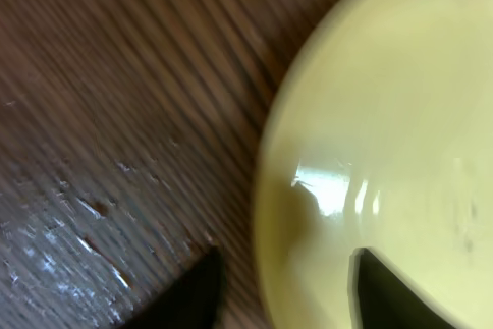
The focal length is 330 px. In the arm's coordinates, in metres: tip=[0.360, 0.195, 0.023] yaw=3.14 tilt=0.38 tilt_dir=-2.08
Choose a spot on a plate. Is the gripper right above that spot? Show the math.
Plate: pixel (436, 157)
Going straight down, the gripper lands at: (273, 230)
Error right in the picture ≈ 0.066 m
Error up in the picture ≈ 0.025 m
Picture right, in the arm's axes = (cos(yaw), sin(yaw)) = (cos(3.14), sin(3.14)) = (-1.000, 0.002)
Picture up, in the arm's axes = (-sin(yaw), cos(yaw)) = (-0.002, -1.000)
Move = error right × picture right + error up × picture up = 0.066 × (-1.000, 0.002) + 0.025 × (-0.002, -1.000) = (-0.066, -0.025) m
New position = tip + move = (0.360, 0.195) + (-0.066, -0.025) = (0.294, 0.170) m
Distance to move = √((-0.066)² + (-0.025)²) = 0.071 m
Lined up (within 0.02 m)? 0.071 ≥ 0.02, so no
